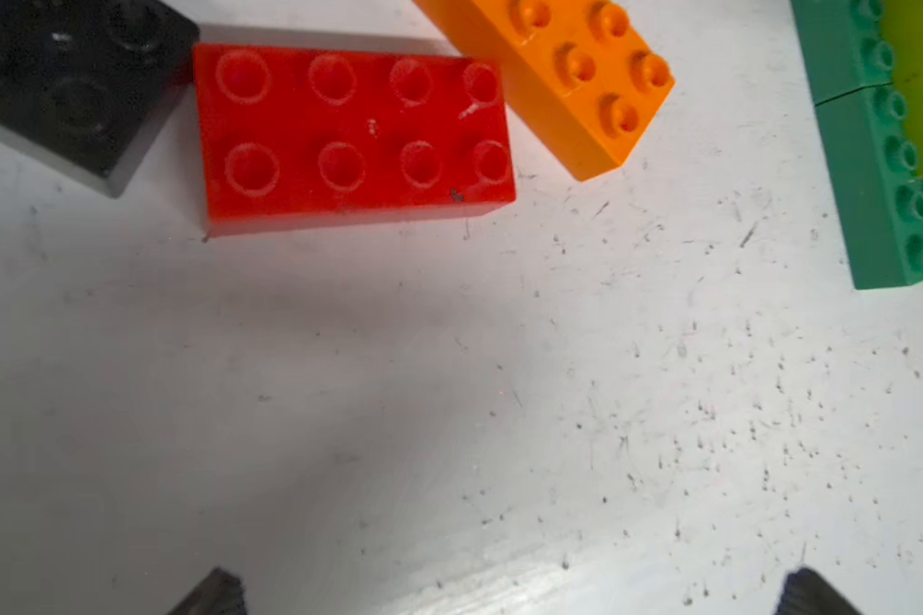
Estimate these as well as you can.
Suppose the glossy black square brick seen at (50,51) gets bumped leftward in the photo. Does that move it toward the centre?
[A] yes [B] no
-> B
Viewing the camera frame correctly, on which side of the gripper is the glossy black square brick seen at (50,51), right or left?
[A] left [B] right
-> A
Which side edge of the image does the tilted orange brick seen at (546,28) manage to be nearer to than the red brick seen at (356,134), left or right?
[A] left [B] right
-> B
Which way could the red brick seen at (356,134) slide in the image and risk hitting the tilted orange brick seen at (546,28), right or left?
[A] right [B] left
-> A
